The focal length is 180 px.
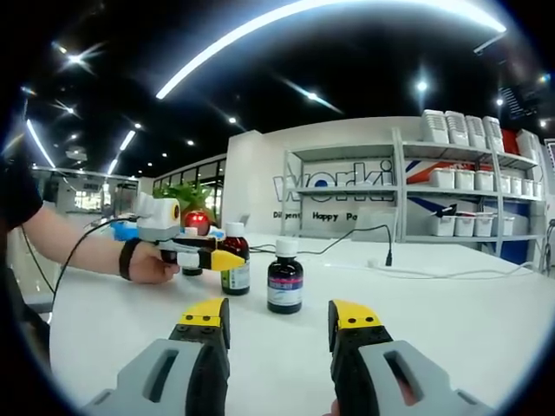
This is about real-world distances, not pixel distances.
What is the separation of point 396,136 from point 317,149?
1.08 m

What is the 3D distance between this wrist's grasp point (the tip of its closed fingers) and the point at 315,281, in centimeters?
24.6

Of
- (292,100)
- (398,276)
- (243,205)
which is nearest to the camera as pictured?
(398,276)

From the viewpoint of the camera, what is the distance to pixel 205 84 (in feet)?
7.07

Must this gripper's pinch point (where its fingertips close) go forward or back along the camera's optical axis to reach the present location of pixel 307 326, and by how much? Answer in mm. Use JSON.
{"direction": "forward", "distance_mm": 58}

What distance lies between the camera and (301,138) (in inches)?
117.77

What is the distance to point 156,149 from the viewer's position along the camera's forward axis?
4.11 metres

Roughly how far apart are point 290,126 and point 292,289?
337.7 centimetres

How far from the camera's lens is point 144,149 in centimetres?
398.9

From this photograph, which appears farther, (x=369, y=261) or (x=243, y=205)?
(x=243, y=205)

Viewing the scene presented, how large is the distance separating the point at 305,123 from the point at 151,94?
2.87 meters

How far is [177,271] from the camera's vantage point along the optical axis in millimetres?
253

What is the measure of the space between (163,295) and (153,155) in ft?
19.76

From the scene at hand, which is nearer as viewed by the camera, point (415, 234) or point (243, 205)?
point (415, 234)

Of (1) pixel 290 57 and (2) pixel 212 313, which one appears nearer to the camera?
(2) pixel 212 313

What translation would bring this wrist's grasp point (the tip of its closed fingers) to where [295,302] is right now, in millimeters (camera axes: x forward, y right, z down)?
(88, 2, 59)

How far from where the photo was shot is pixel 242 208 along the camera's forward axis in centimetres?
322.8

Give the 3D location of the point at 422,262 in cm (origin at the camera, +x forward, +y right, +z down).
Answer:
(43.6, 42.6, 15.0)

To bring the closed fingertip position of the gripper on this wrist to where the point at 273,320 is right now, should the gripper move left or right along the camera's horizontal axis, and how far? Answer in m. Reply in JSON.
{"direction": "left", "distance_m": 0.025}

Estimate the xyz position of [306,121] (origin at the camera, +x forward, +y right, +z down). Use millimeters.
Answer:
(2969, 388, -1633)

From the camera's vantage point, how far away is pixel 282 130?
3.18 meters

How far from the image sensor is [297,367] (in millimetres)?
114

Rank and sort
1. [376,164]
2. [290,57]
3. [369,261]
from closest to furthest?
1. [369,261]
2. [290,57]
3. [376,164]

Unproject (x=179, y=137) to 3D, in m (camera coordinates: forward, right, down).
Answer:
(3.703, -2.567, -1.871)

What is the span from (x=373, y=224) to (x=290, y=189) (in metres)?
1.27

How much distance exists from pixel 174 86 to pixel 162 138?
8.295ft

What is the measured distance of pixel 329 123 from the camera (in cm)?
277.5
